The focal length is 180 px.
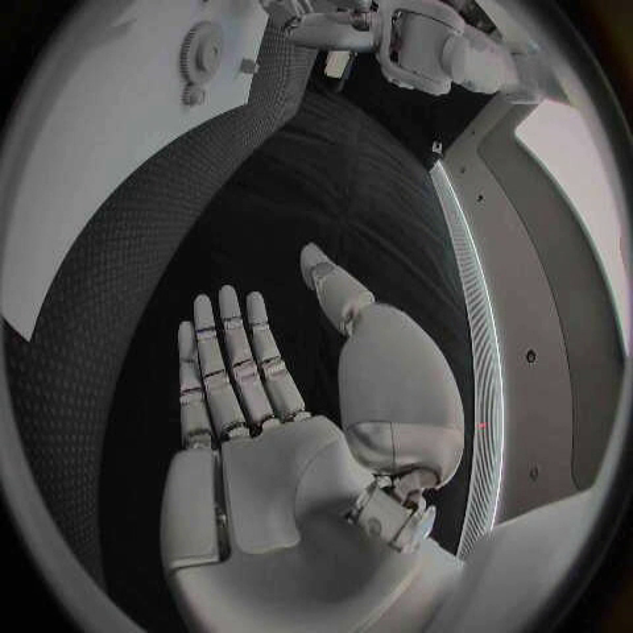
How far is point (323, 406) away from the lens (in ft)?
1.708

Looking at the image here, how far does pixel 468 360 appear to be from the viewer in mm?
840

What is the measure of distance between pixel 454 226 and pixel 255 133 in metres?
1.807

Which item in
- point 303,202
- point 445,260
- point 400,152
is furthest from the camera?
point 400,152

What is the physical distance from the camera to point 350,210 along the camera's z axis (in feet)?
2.690

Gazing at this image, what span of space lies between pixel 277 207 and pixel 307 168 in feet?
1.062

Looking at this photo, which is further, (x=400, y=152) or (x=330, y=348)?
(x=400, y=152)

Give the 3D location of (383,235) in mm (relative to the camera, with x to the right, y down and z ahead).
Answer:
(372, -333, 843)

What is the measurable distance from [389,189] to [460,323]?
85.3cm

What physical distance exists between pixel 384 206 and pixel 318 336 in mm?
789

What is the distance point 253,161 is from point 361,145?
0.897 meters

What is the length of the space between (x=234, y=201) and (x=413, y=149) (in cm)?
225.2

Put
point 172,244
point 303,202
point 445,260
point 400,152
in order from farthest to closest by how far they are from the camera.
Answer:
point 400,152 > point 445,260 > point 303,202 > point 172,244

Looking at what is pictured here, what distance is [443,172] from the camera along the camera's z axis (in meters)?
1.553

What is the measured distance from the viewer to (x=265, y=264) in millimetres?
601

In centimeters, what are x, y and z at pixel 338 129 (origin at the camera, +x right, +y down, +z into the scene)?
(21.0, -115.3, 108.5)

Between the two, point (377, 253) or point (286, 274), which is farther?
point (377, 253)

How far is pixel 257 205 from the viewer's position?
0.664m

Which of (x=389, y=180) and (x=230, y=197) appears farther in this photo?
(x=389, y=180)

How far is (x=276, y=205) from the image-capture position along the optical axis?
691 millimetres

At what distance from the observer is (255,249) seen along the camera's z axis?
1.979ft

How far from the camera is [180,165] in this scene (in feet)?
0.523

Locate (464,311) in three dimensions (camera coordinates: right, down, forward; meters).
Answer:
(1.069, -0.021, 0.965)
